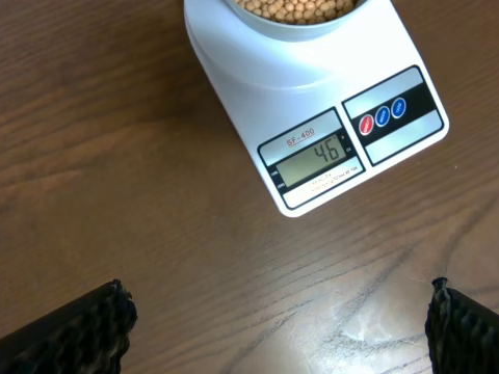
Determine whether the white digital scale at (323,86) is positioned to the right of the gripper in the frame.
Answer:
Yes
sideways move needed to align with the display?
Answer:
Roughly 3.3 centimeters to the right for the display.
Find the gripper-frame vertical offset from the pointing axis to the white digital scale.
Answer:
Target offset 2.9 centimeters up.
